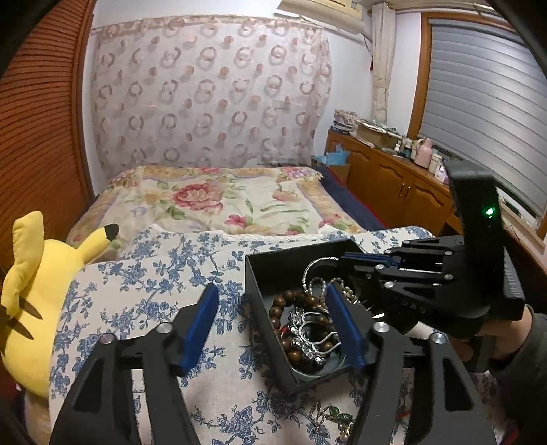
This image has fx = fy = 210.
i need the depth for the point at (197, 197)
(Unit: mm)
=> Roughly 966 mm.
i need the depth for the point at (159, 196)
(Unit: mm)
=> Roughly 923 mm.
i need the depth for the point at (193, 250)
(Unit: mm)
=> Roughly 568 mm.
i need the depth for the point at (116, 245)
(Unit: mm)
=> Roughly 564 mm.
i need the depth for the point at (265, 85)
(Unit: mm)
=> Roughly 1581 mm.
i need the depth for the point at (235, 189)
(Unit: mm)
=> Roughly 1075 mm.
